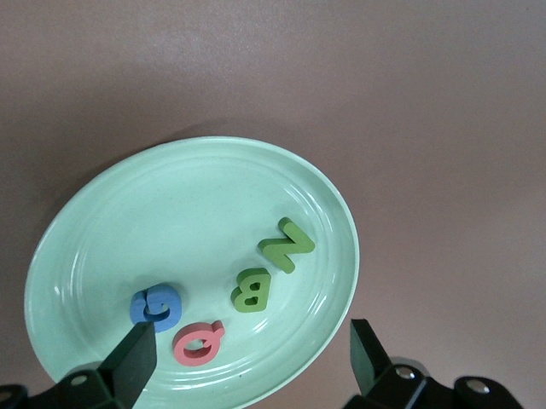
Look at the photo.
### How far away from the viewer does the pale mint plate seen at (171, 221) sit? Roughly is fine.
Somewhere near 20 cm.

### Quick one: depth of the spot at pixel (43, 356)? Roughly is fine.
I'd estimate 18 cm.

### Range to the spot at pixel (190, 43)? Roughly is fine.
About 17 cm.

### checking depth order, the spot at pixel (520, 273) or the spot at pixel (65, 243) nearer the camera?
The spot at pixel (65, 243) is closest.

